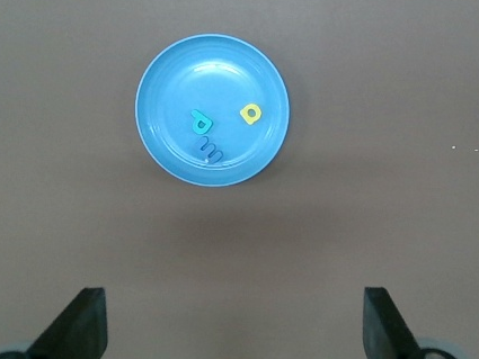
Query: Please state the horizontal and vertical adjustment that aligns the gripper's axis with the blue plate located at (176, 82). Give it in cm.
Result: Move the gripper 10.4 centimeters left and 9.1 centimeters up.
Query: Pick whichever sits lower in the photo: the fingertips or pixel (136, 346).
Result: In the photo, pixel (136, 346) appears lower than the fingertips.
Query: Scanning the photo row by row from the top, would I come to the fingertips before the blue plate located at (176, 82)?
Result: No.
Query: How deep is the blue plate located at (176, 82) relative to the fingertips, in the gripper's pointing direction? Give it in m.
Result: That'd be 0.414 meters.
